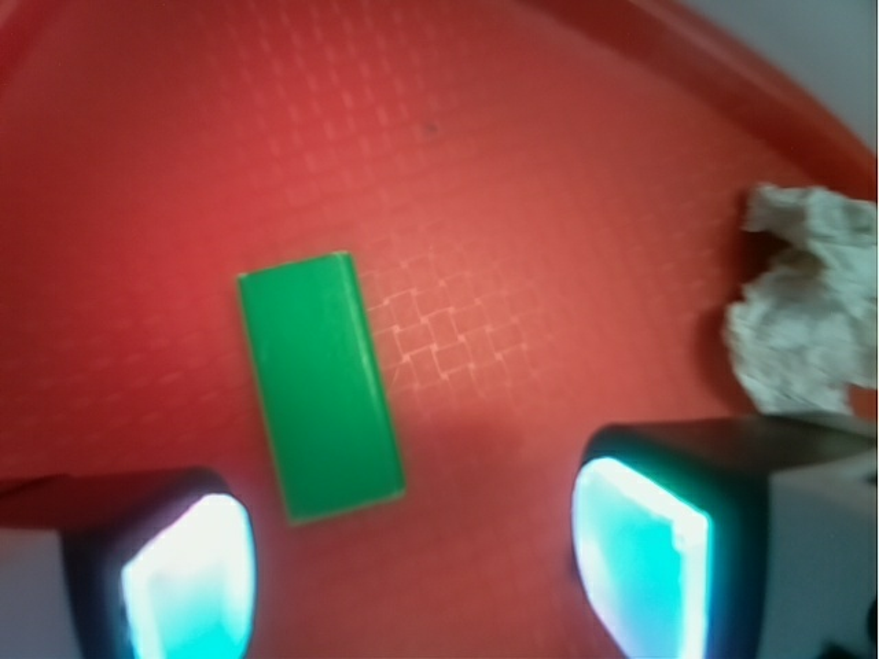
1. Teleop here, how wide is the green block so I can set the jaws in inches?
1.1 in
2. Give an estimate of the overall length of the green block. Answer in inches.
2.4 in
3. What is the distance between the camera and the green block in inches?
4.2 in
